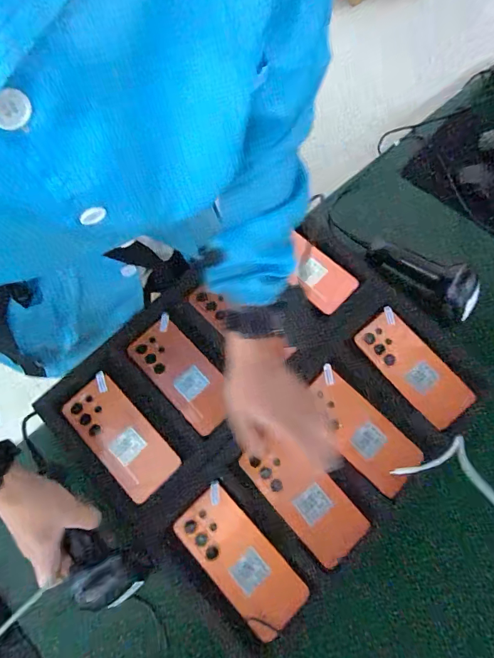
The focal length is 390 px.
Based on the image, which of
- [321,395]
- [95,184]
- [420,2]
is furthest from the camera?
[420,2]

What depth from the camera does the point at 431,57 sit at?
1.936m

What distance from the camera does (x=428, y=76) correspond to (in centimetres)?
195.2

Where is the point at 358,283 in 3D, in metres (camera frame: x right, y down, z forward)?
(0.168, -0.069, 0.588)

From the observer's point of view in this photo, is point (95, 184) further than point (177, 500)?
No

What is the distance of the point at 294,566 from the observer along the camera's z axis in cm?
47.3

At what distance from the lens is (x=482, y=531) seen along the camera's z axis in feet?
1.398

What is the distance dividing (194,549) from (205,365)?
23.2cm

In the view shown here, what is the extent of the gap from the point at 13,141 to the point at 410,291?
1.714 feet

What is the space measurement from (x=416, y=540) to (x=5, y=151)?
0.535m

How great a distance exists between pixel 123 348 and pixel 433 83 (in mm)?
2188

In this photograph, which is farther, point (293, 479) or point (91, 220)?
point (293, 479)

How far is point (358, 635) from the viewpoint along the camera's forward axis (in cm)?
43.0

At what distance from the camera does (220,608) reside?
458 mm

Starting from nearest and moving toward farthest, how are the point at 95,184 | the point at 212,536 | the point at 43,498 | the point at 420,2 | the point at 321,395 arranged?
the point at 95,184, the point at 43,498, the point at 212,536, the point at 321,395, the point at 420,2

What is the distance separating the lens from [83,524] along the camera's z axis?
1.374ft

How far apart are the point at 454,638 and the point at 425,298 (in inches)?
15.80

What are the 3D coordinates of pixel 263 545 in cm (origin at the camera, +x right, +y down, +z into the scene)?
(2.1, 26.8, 48.1)

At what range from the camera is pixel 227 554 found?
47.6 cm

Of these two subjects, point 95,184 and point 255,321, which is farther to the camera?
point 255,321

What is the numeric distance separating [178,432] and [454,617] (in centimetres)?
37.0

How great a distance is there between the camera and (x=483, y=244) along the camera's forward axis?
0.666 metres

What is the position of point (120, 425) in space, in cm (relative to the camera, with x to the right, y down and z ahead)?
(-17.2, 13.2, 53.0)
